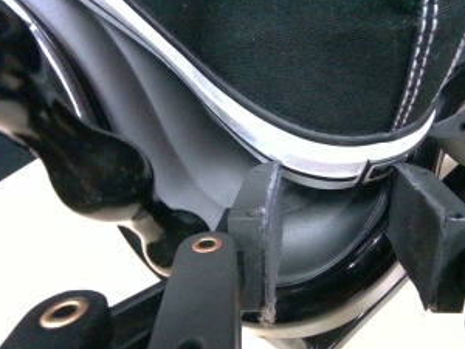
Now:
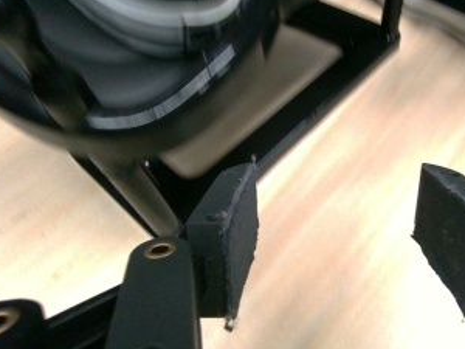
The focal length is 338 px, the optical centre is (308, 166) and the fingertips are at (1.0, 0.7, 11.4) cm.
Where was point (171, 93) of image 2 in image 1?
[338, 248]
